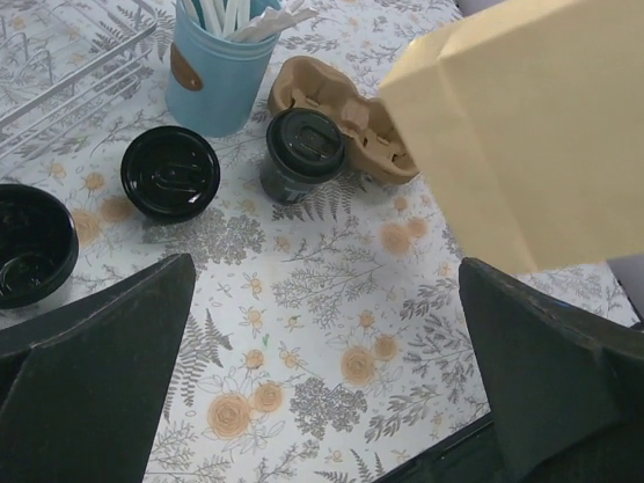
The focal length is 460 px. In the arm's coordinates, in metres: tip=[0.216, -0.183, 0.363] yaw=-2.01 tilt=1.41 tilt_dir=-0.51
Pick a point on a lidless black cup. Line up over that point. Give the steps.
Lidless black cup: pixel (22, 240)
Going straight down, the gripper lands at: (181, 397)
Offset right in the image: about -0.157 m
Offset up in the image: about 0.108 m
Image right, in the arm's axes = (cos(yaw), sin(yaw)) = (cos(-2.01), sin(-2.01)) = (-0.425, -0.905)
Image up, in the arm's axes = (-sin(yaw), cos(yaw)) = (0.905, -0.425)
Move = offset right * image right + offset up * image up = -0.157 * (-0.425, -0.905) + 0.108 * (0.905, -0.425) = (0.164, 0.096) m
Goal = tip + move = (0.216, -0.183) + (0.164, 0.096) = (0.380, -0.087) m
Length of the move = sqrt(0.164^2 + 0.096^2) = 0.190 m
Already lined up (within 0.02 m)? 0.190 >= 0.02, so no
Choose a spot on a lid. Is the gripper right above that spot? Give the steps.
Lid: pixel (169, 165)
Going straight down, the gripper lands at: (181, 397)
Offset right in the image: about -0.055 m
Offset up in the image: about 0.199 m
Image right, in the arm's axes = (cos(yaw), sin(yaw)) = (cos(-2.01), sin(-2.01)) = (-0.425, -0.905)
Image up, in the arm's axes = (-sin(yaw), cos(yaw)) = (0.905, -0.425)
Move = offset right * image right + offset up * image up = -0.055 * (-0.425, -0.905) + 0.199 * (0.905, -0.425) = (0.203, -0.035) m
Goal = tip + move = (0.216, -0.183) + (0.203, -0.035) = (0.419, -0.218) m
Length of the move = sqrt(0.203^2 + (-0.035)^2) = 0.206 m
Lined up (within 0.02 m)? 0.206 >= 0.02, so no
